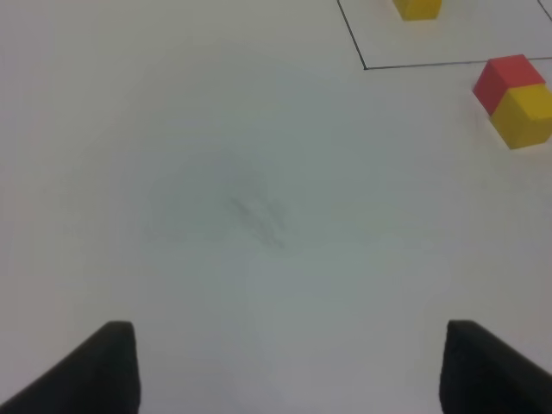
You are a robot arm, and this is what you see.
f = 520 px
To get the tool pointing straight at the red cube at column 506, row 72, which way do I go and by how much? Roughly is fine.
right 186 mm / up 9 mm
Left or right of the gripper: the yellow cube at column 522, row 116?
right
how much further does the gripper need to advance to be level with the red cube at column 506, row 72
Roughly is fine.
344 mm
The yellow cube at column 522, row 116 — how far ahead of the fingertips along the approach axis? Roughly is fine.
310 mm
